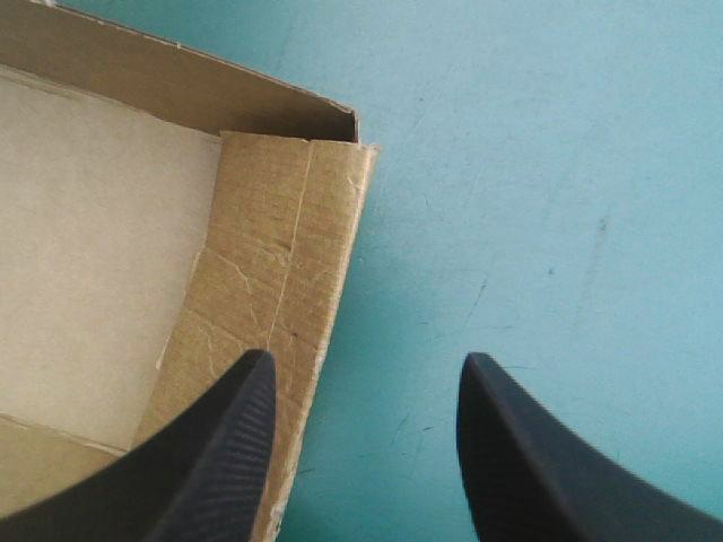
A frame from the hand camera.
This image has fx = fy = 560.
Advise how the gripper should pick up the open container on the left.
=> Grip one of its thin side walls gently so that it doesn't crush or bend.
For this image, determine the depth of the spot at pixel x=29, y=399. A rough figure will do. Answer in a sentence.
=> I'd say 288 millimeters.
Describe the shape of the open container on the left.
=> Rectangular with an open top
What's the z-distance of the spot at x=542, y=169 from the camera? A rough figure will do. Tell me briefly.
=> 302 millimeters.
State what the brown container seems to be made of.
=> It seems to be made of cardboard.
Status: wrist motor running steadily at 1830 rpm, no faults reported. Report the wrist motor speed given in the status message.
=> 1830 rpm
